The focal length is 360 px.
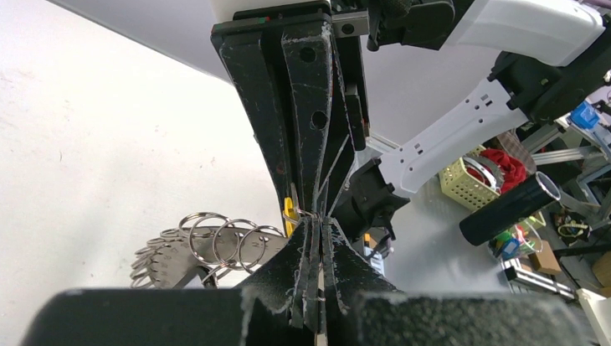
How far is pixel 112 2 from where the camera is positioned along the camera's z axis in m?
0.624

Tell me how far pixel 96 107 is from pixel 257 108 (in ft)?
1.442

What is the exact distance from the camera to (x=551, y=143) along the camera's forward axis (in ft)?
9.772

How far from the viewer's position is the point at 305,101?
18.3 centimetres

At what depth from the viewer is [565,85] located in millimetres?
380

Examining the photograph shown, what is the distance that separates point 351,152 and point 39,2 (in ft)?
2.070

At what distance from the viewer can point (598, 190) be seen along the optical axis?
335.7 centimetres

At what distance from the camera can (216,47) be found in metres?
0.185

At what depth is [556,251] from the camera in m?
3.029

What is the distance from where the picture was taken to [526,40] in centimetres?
33.9

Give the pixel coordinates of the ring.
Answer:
(192, 254)

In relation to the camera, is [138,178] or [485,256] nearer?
[138,178]

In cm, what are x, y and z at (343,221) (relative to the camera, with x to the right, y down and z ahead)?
(6.4, 8.1, 60.6)

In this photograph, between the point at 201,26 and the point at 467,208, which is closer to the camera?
the point at 201,26

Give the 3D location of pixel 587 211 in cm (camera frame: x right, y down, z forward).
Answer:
(261.1, 35.4, 318.0)

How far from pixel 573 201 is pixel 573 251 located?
49.0cm

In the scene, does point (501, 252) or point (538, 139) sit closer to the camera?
point (501, 252)

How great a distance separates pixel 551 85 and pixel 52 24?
0.707 m
